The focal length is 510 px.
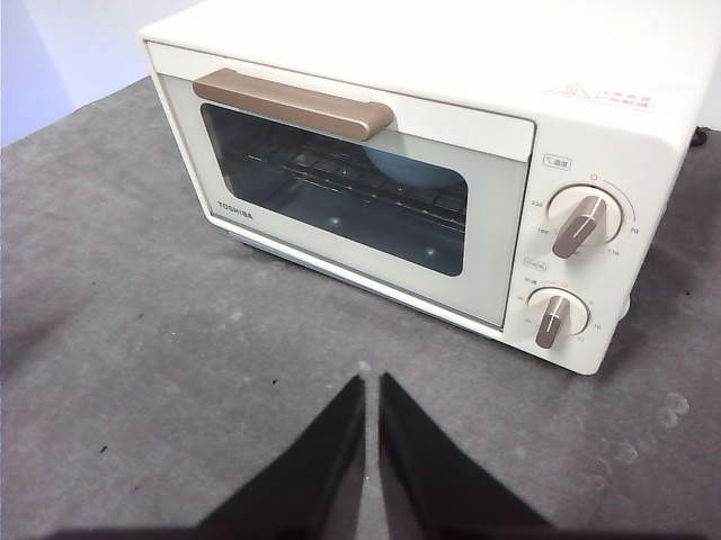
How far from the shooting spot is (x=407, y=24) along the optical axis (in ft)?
1.08

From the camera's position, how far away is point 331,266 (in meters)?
0.42

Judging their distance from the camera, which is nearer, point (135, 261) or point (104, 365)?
point (104, 365)

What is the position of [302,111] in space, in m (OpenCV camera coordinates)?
(-0.038, -0.089, 0.289)

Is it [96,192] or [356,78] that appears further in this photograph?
[96,192]

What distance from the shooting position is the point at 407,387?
37.2cm

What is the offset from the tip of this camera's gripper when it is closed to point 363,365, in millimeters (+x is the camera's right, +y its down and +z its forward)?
(-6, 45, 265)

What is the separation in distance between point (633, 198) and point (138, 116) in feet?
2.25

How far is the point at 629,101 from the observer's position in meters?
0.24

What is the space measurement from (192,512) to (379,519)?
0.382 ft

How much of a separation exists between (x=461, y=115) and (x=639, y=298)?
9.97 inches

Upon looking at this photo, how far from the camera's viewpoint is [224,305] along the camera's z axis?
1.455 ft

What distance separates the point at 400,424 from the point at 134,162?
632 millimetres

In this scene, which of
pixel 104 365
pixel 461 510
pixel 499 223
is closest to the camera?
pixel 461 510

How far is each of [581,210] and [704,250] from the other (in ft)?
0.92

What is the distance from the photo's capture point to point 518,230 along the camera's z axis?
29.4 centimetres

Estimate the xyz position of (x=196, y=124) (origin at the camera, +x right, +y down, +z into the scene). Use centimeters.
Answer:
(-13.9, -11.6, 40.9)

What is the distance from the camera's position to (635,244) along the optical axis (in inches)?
10.05

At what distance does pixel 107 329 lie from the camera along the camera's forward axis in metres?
0.43

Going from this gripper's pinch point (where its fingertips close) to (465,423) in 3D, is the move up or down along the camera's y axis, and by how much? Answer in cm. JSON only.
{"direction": "down", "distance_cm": 7.7}

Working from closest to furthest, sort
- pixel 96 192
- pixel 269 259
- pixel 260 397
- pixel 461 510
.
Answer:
1. pixel 461 510
2. pixel 260 397
3. pixel 269 259
4. pixel 96 192

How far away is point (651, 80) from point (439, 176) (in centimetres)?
11.6

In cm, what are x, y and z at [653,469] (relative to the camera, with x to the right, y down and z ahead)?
(17.7, 12.5, 31.7)

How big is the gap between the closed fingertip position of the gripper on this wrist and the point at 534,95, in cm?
18.7

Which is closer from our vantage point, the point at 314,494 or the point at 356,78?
the point at 314,494

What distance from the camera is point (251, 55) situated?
12.60 inches

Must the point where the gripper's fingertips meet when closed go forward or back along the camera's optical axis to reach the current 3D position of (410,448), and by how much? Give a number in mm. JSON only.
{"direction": "back", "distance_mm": 38}
